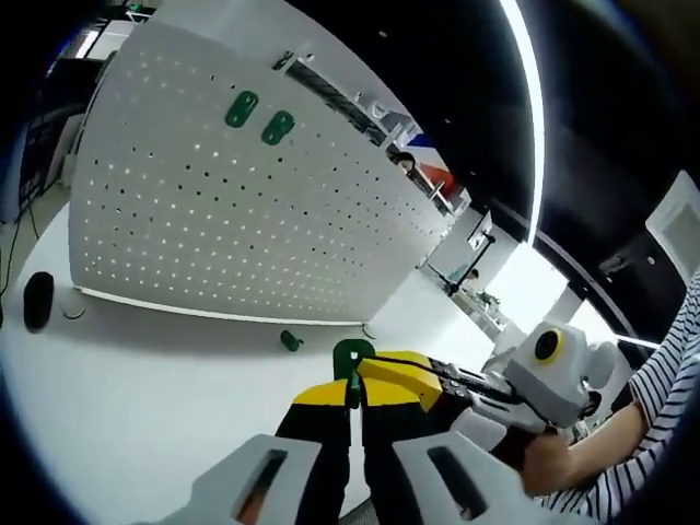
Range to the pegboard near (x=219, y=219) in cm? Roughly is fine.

26 cm.

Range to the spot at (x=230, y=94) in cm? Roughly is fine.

17 cm.

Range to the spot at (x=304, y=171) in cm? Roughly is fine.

28 cm.

